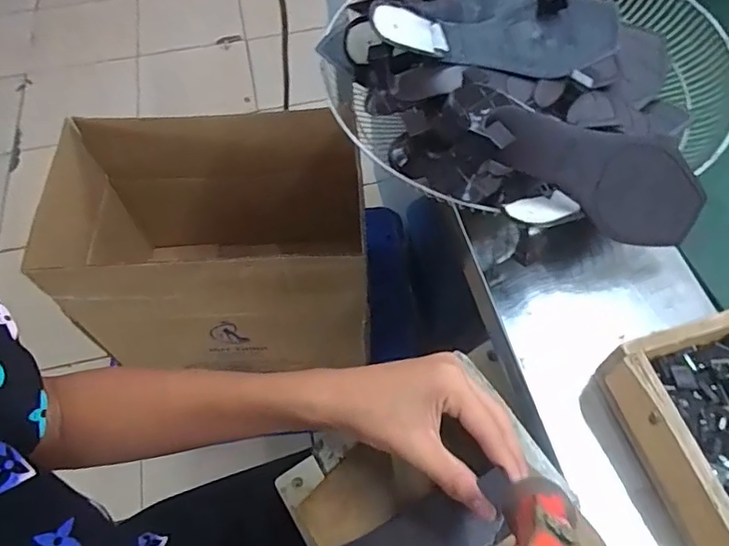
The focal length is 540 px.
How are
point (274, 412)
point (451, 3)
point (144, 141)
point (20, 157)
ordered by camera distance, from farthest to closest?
point (20, 157), point (144, 141), point (451, 3), point (274, 412)

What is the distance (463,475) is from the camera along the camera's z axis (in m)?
0.347

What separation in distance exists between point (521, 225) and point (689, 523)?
0.805 feet

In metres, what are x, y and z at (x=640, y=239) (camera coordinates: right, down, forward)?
(0.247, -0.030, 0.485)

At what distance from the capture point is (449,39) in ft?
1.714

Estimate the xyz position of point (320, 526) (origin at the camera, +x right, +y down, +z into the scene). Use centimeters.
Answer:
(-3.2, 18.6, 39.7)

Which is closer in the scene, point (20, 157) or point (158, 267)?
point (158, 267)

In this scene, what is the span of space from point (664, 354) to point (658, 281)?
0.111m

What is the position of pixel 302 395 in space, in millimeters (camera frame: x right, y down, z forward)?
(-43, 85, 375)

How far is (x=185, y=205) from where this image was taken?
40.41 inches

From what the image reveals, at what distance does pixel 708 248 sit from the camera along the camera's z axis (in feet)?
1.924

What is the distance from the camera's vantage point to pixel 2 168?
179.9 centimetres

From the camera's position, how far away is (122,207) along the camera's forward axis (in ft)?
3.407

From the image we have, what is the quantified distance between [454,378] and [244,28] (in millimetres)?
2198

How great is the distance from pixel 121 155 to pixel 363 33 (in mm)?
570

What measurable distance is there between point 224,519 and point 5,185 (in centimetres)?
173.4

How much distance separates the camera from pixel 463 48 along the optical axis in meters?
0.525

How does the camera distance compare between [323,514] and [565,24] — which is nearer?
[323,514]

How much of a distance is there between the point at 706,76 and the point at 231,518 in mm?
695

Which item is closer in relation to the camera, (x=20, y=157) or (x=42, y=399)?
(x=42, y=399)

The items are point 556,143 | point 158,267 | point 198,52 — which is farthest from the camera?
point 198,52

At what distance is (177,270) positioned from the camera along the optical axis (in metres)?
0.718

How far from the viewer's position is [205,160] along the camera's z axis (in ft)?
3.059
